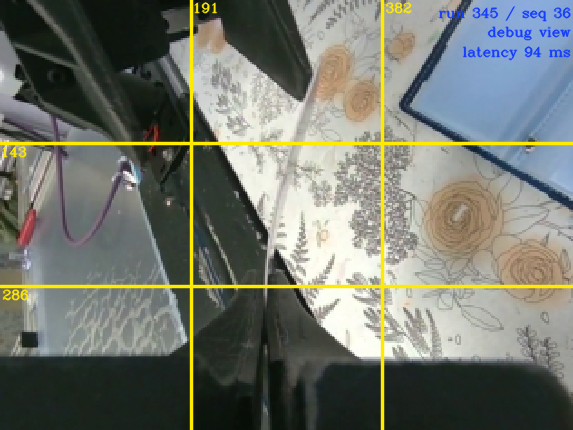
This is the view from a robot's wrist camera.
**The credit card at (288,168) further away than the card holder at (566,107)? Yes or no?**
yes

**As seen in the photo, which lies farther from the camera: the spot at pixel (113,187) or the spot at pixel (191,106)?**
spot at pixel (113,187)

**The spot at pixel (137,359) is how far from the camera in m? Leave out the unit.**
0.033

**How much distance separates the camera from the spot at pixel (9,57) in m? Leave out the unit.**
0.373

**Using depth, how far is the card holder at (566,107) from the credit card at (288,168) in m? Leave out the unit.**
0.179

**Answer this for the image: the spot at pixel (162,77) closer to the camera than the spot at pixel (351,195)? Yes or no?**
no

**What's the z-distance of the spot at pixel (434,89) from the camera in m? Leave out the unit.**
0.238

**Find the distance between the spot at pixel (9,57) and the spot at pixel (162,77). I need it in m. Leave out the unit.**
0.166

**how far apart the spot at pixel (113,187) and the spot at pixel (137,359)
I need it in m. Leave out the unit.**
0.559

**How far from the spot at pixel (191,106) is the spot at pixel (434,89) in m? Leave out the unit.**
0.287

